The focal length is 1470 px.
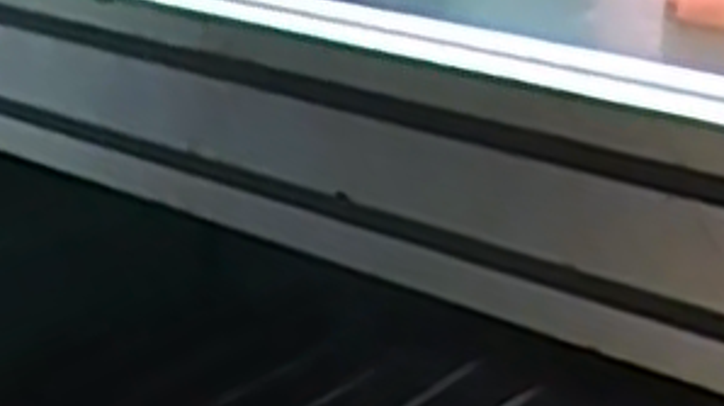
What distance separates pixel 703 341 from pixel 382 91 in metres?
0.129

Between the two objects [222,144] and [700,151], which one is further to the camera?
[222,144]

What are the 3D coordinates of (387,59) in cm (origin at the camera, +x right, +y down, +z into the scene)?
(0.8, -4.7, 47.8)

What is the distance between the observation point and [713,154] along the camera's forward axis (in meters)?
0.401

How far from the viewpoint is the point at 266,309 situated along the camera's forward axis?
45.59 inches

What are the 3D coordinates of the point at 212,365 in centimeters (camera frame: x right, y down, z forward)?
(-12.3, 13.4, 121.4)

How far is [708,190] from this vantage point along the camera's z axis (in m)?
0.400

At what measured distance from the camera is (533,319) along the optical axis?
0.448 m

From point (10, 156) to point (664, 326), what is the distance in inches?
12.09

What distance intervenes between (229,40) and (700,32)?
17.1cm

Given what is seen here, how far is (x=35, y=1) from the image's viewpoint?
1.911 ft

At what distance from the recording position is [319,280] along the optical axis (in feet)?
3.694

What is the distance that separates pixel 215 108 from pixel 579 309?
0.513 ft

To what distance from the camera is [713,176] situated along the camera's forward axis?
399 millimetres

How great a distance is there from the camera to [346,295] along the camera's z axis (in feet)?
3.798

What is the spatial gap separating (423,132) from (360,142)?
0.93 inches

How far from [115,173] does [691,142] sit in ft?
0.804

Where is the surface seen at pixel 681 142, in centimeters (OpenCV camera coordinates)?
(8.9, -1.7, 40.8)

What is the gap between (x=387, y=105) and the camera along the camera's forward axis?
463mm
